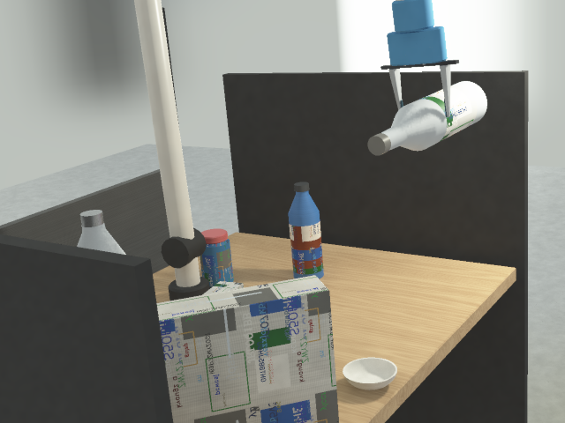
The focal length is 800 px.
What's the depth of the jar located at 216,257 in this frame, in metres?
1.61 m
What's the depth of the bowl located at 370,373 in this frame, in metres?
1.23 m
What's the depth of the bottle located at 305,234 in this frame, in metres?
1.60 m
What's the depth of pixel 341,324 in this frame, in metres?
1.42 m
